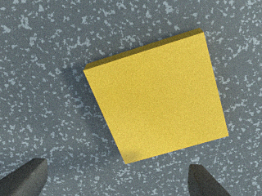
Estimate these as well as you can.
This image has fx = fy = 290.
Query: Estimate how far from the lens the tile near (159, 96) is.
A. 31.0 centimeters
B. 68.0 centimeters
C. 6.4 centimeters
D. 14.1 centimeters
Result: D. 14.1 centimeters
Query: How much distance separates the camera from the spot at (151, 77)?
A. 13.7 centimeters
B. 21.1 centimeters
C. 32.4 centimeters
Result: A. 13.7 centimeters
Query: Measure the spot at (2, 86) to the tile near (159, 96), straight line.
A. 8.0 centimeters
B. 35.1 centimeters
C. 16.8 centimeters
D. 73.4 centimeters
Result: A. 8.0 centimeters
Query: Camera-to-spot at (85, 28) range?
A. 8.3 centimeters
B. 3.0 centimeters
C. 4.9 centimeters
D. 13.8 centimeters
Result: D. 13.8 centimeters
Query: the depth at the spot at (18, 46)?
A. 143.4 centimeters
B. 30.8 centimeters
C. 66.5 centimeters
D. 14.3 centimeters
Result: D. 14.3 centimeters
